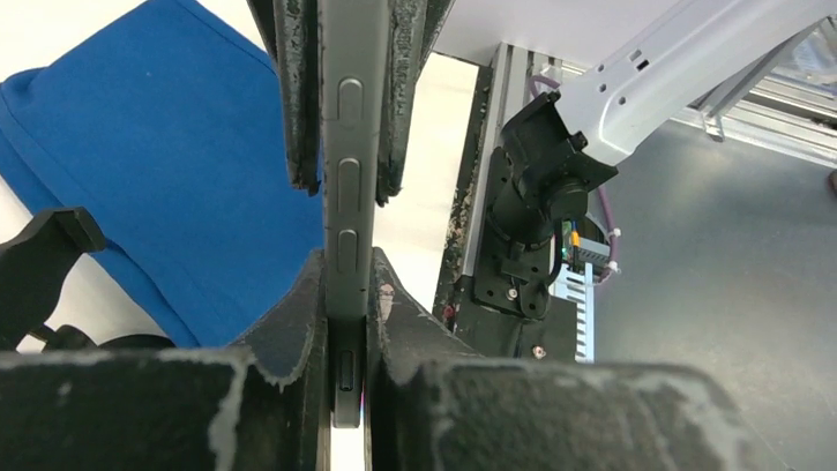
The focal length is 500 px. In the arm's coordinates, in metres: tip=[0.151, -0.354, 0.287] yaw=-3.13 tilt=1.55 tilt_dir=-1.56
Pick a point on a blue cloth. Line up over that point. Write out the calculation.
Blue cloth: at (132, 131)
Where the gripper would land: (305, 449)
Error right in the picture ≈ -0.180 m
Error up in the picture ≈ 0.261 m
Picture right, in the arm's axes = (cos(yaw), sin(yaw)) = (cos(-3.13), sin(-3.13)) = (-1.000, -0.012)
Picture up, in the arm's axes = (-sin(yaw), cos(yaw)) = (0.012, -1.000)
Move = error right · picture right + error up · picture up = -0.180 · (-1.000, -0.012) + 0.261 · (0.012, -1.000) = (0.183, -0.259) m
Target = tip + move = (0.151, -0.354) + (0.183, -0.259) = (0.334, -0.613) m
Distance to move = √(0.183² + (-0.259)²) = 0.317 m
Lined up already (within 0.02 m)? 0.317 ≥ 0.02, so no
